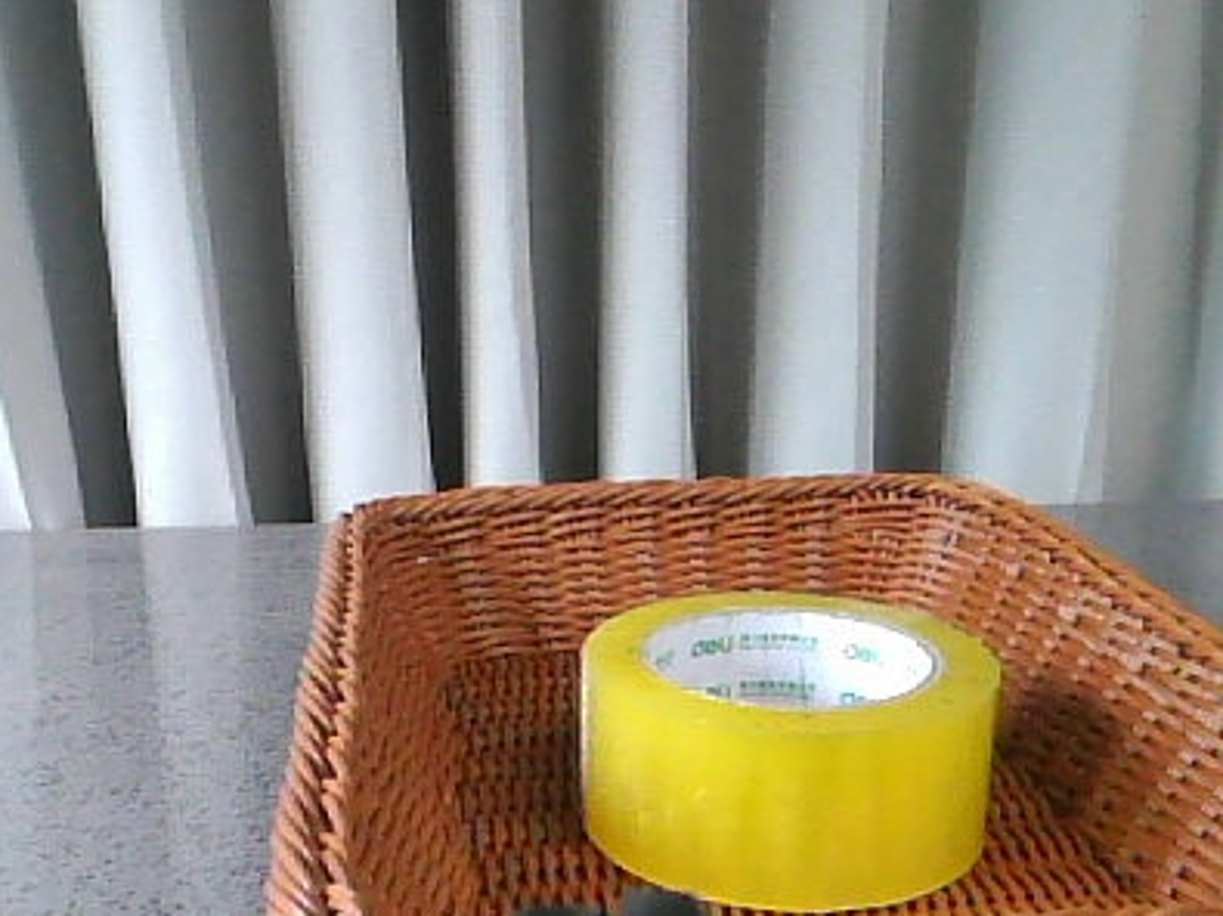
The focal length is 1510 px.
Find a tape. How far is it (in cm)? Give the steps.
Location: (787, 747)
Edge pixels: (583, 751), (989, 751)
Apparent size = 989 - 583 = 406 px
True size ~ 10.4 cm
Distance from the camera = focal length * true size / apparent size = 1510 * 10.4 / 406 = 38.7 cm
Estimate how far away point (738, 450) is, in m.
0.80
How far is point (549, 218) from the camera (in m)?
0.75
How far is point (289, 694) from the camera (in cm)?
54.7
